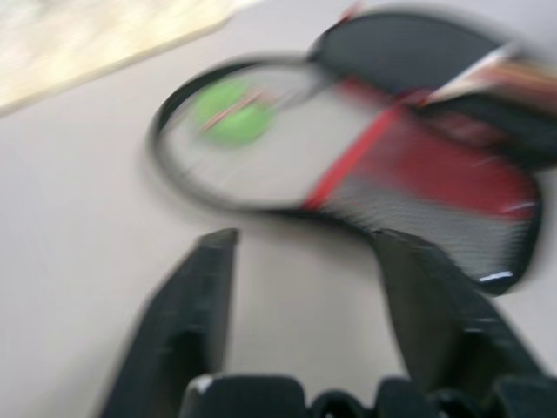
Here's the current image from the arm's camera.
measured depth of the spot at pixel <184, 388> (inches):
2.8
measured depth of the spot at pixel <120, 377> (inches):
2.4
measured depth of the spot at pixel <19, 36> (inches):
10.5
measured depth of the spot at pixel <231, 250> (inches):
3.6
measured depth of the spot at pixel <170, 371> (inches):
2.6
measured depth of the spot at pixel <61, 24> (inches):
11.1
